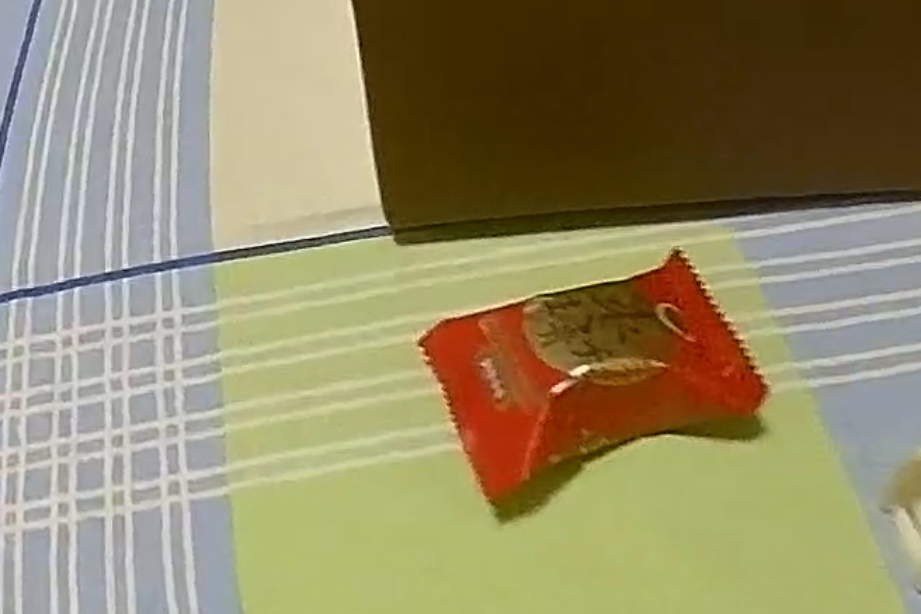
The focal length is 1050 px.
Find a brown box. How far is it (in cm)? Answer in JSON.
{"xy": [730, 0], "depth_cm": 21.9}
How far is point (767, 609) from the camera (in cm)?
22.3
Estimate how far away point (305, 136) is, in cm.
30.5
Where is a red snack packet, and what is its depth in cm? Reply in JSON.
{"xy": [542, 381], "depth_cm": 23.0}
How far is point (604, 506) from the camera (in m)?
0.239
